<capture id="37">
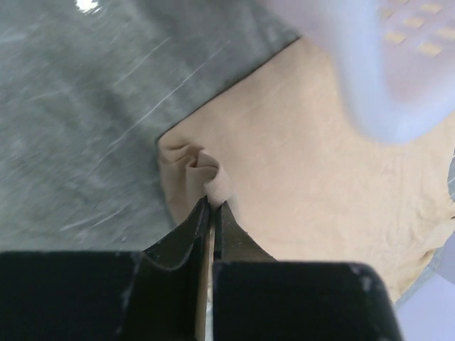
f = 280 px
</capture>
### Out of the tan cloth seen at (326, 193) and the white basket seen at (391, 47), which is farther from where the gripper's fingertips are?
The tan cloth

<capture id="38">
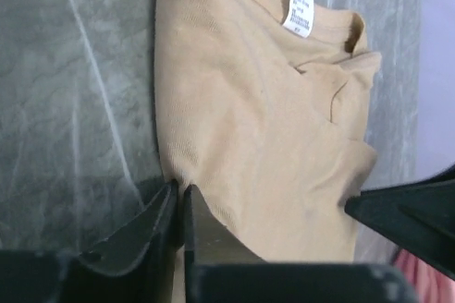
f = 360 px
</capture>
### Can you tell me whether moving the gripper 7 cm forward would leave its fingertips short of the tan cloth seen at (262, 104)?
No

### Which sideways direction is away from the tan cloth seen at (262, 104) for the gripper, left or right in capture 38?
Left

